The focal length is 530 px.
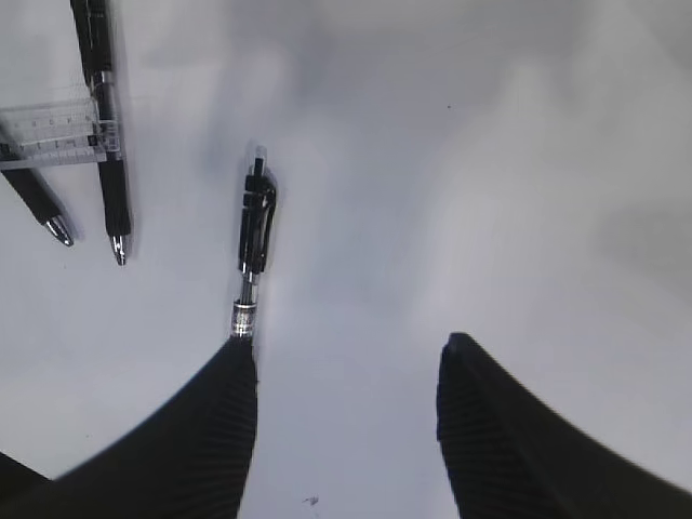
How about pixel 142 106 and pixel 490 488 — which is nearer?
pixel 490 488

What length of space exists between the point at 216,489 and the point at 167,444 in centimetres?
1.7

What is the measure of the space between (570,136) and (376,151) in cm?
9.1

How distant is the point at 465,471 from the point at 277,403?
8.10 inches

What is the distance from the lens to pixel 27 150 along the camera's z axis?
27.7 cm

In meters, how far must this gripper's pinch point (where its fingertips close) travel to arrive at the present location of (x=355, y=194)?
0.152

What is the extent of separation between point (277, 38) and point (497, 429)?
22.2 centimetres

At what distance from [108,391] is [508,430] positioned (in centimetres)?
27.6

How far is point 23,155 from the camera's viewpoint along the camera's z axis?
10.83 inches

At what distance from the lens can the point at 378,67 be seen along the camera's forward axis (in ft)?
0.831

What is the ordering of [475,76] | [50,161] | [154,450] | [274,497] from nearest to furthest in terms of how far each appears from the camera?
[154,450] < [475,76] < [50,161] < [274,497]

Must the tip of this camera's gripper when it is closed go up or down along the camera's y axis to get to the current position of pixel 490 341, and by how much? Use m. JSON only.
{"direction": "down", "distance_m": 0.027}

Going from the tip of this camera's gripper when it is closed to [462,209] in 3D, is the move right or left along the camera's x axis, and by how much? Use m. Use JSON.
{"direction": "right", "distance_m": 0.057}

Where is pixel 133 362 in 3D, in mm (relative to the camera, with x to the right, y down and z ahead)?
(-118, 68, 294)

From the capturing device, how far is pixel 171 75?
0.864 feet

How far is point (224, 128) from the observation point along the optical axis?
266mm

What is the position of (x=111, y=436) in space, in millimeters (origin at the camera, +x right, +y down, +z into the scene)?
(-134, 111, 303)

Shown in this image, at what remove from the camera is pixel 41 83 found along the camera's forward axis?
10.62 inches

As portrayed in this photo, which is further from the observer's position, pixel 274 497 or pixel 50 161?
pixel 274 497

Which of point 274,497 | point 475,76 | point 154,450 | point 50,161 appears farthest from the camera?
point 274,497

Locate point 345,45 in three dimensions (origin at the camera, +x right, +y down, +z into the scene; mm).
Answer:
(-1, -92, 253)

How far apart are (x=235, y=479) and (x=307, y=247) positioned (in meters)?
0.177

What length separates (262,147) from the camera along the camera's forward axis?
0.265 m

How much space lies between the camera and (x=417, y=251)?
26.7 cm

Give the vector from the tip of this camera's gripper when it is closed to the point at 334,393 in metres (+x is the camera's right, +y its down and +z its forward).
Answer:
(-0.006, 0.057, 0.164)

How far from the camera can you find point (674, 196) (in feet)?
0.824

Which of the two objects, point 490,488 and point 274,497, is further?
point 274,497
